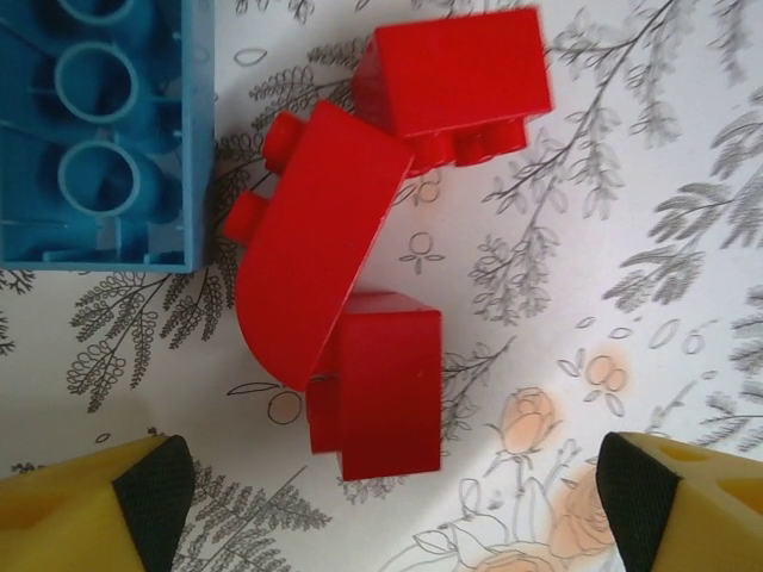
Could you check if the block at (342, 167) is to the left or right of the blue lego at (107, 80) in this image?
Right

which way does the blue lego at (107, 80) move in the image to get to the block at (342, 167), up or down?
Down

